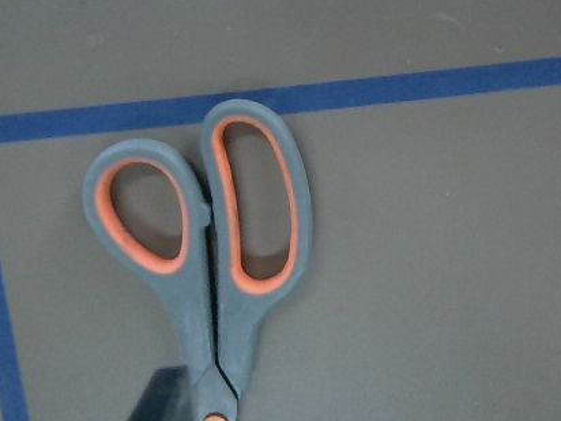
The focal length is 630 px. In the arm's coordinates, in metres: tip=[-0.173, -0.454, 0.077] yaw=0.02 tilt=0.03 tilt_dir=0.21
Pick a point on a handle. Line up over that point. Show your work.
Handle: at (247, 299)
Where the gripper would land: (356, 287)
Offset right in the image ≈ -0.039 m
Offset up in the image ≈ 0.001 m
Image right, in the arm's axes = (cos(yaw), sin(yaw)) = (cos(0.02), sin(0.02)) = (1.000, 0.020)
Image up, in the arm's axes = (-sin(yaw), cos(yaw)) = (-0.020, 1.000)
Move = offset right * image right + offset up * image up = -0.039 * (1.000, 0.020) + 0.001 * (-0.020, 1.000) = (-0.039, 0.000) m
Target = tip + move = (-0.173, -0.454) + (-0.039, 0.000) = (-0.212, -0.454) m
Distance to move = sqrt((-0.039)^2 + 0.000^2) = 0.039 m
Lined up before moving (within 0.02 m)? 0.039 >= 0.02, so no
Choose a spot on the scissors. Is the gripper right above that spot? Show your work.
Scissors: at (215, 305)
Where the gripper would land: (356, 287)
Offset right in the image ≈ -0.051 m
Offset up in the image ≈ -0.003 m
Image right, in the arm's axes = (cos(yaw), sin(yaw)) = (cos(0.02), sin(0.02)) = (1.000, 0.020)
Image up, in the arm's axes = (-sin(yaw), cos(yaw)) = (-0.020, 1.000)
Move = offset right * image right + offset up * image up = -0.051 * (1.000, 0.020) + (-0.003) * (-0.020, 1.000) = (-0.051, -0.004) m
Target = tip + move = (-0.173, -0.454) + (-0.051, -0.004) = (-0.224, -0.458) m
Distance to move = sqrt((-0.051)^2 + (-0.004)^2) = 0.051 m
Lined up (within 0.02 m)? 0.051 >= 0.02, so no
